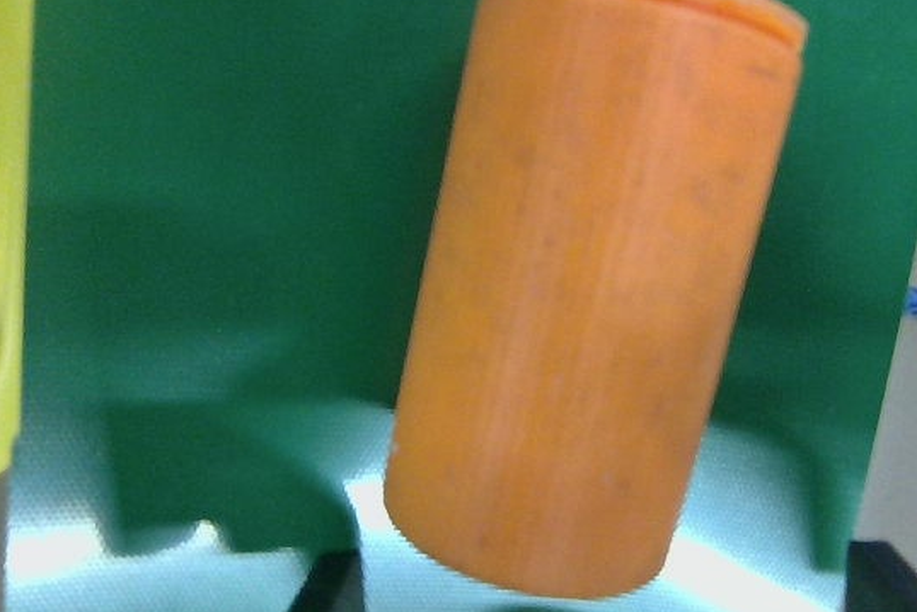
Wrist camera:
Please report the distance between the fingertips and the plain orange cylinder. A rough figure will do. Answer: roughly 8 cm
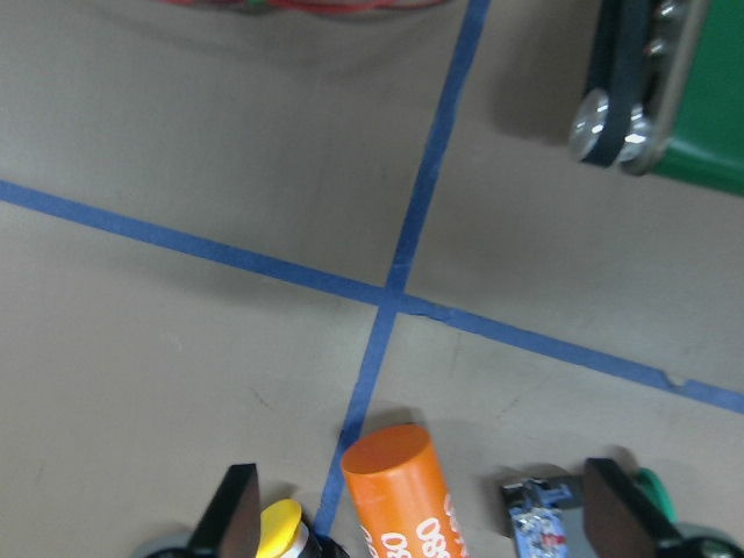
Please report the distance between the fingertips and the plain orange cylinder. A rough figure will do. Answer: roughly 9 cm
